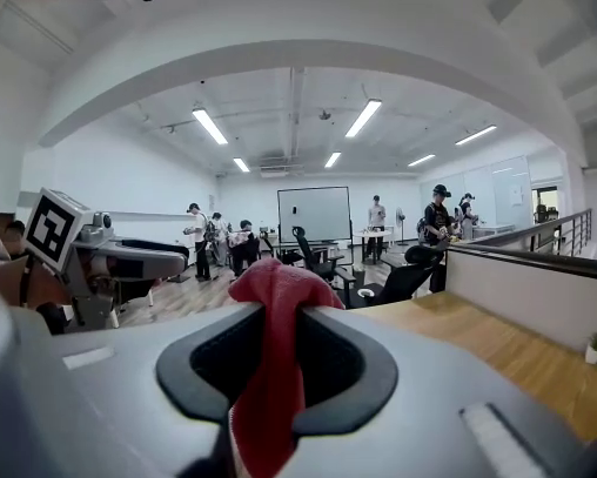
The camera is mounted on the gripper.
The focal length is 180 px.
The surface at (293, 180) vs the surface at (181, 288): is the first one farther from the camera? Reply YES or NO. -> YES.
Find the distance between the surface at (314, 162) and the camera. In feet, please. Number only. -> 18.2
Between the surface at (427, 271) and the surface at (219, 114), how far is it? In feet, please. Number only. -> 13.4
